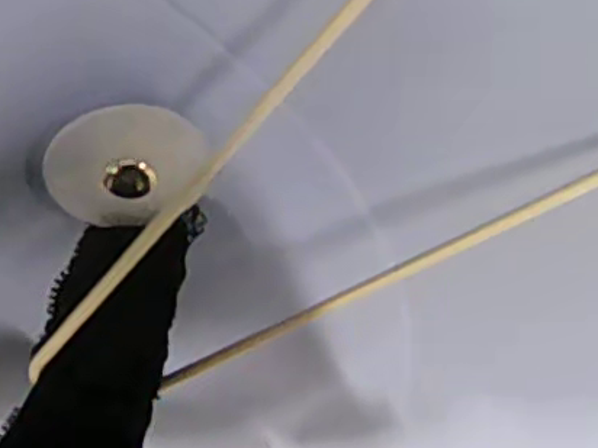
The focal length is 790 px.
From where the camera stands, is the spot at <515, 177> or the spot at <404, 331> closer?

The spot at <515, 177>

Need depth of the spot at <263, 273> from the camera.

0.150m

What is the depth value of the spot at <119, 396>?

0.096m

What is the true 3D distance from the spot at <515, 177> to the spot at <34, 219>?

0.080m

